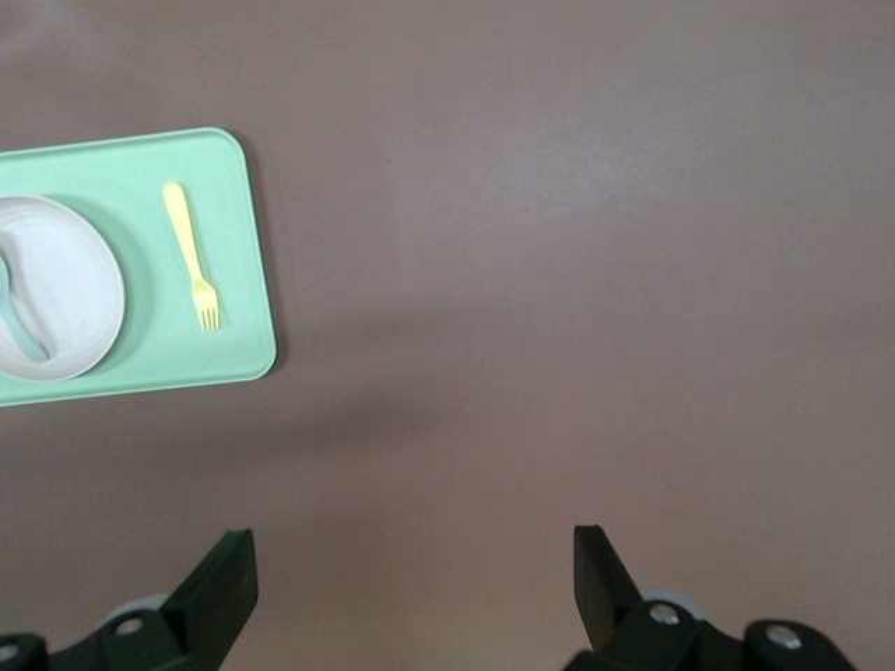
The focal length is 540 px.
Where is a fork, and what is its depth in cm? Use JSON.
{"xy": [190, 255], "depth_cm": 57.2}
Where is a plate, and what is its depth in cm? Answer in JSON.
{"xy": [72, 287], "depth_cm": 58.0}
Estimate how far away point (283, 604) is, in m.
0.647
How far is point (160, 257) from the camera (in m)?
0.576
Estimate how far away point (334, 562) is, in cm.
63.6
